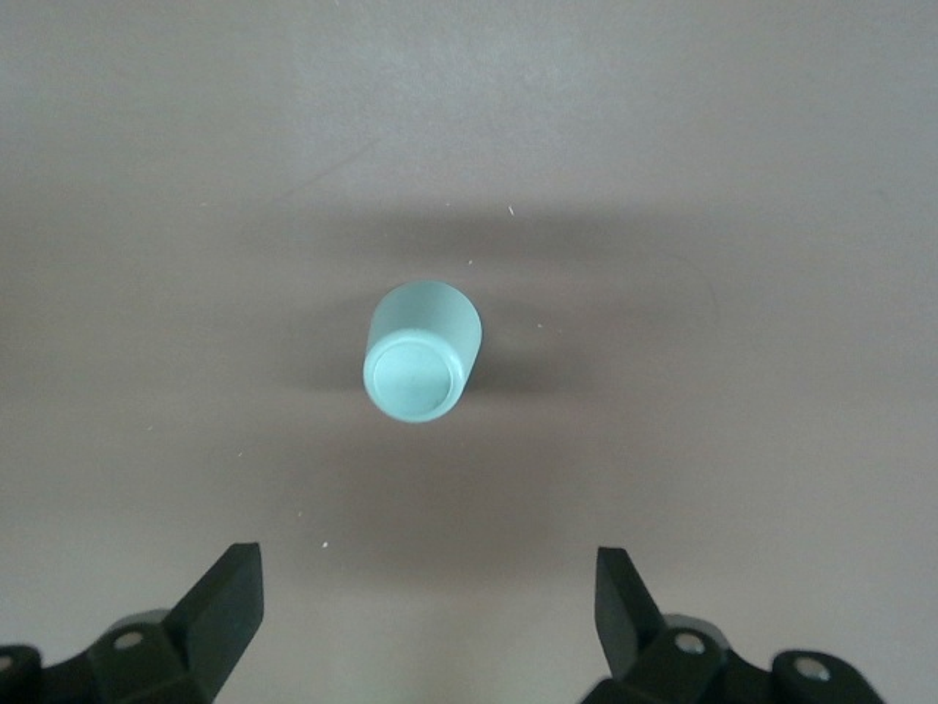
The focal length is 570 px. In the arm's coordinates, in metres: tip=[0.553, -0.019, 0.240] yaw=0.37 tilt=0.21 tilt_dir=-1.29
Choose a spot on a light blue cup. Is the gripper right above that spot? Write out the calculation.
Light blue cup: at (425, 336)
Where the gripper would land: (454, 373)
Error right in the image ≈ -0.014 m
Error up in the image ≈ 0.022 m
Image right, in the arm's axes = (cos(yaw), sin(yaw)) = (cos(0.37), sin(0.37)) = (0.932, 0.362)
Image up, in the arm's axes = (-sin(yaw), cos(yaw)) = (-0.362, 0.932)
Move = error right * image right + error up * image up = -0.014 * (0.932, 0.362) + 0.022 * (-0.362, 0.932) = (-0.021, 0.015) m
Goal = tip + move = (0.553, -0.019) + (-0.021, 0.015) = (0.532, -0.004) m
Length of the move = sqrt((-0.021)^2 + 0.015^2) = 0.026 m
Lined up (within 0.02 m)? 0.026 >= 0.02, so no
